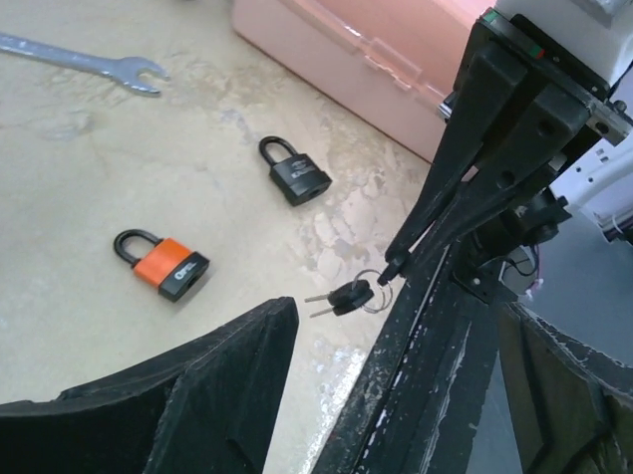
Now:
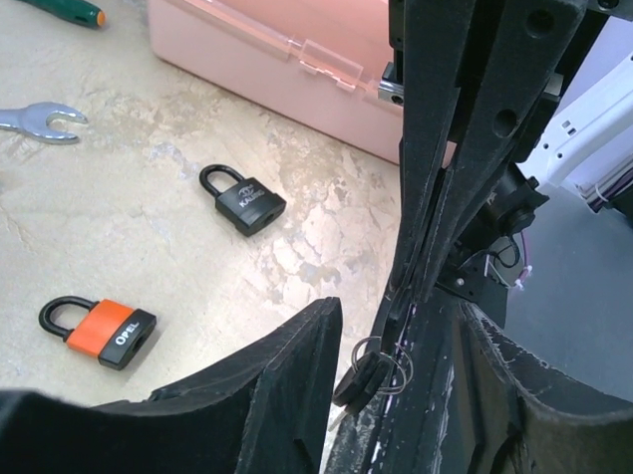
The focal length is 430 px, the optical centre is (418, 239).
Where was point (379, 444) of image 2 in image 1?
[385, 412]
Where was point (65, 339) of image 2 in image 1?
[132, 266]
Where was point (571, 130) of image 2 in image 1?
[604, 158]
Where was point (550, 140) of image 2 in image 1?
[583, 165]
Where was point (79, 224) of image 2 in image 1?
[152, 169]
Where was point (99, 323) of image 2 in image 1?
[162, 257]
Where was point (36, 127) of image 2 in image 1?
[127, 78]
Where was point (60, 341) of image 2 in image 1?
[128, 267]
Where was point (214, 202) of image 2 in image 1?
[269, 170]
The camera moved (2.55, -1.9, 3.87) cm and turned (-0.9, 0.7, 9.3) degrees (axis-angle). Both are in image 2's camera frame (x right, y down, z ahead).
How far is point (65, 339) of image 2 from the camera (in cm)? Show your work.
Match in image 1: (132, 266)
Lens distortion: small
Without the rotation = (132, 266) rotated by (0.9, -0.7, -9.3) degrees = (133, 306)
Parallax in x = 133 - 65 = 68 px
Pixels from centre = 133 - 418 = -285 px
Depth = (focal length * move right - pixels from centre * move ahead) / parallax = (430 * 2.55 - (-285) * 3.87) / 68 = (1096.5 - (-1102.95)) / 68 = 2199.45 / 68 = 32.3 cm
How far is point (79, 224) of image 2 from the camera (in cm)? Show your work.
Match in image 1: (152, 169)
Lens distortion: small
Without the rotation = (152, 169) rotated by (0.9, -0.7, -9.3) degrees = (136, 206)
Parallax in x = 136 - 79 = 57 px
Pixels from centre = 136 - 418 = -282 px
Depth = (focal length * move right - pixels from centre * move ahead) / parallax = (430 * 2.55 - (-282) * 3.87) / 57 = (1096.5 - (-1091.34)) / 57 = 2187.84 / 57 = 38.4 cm
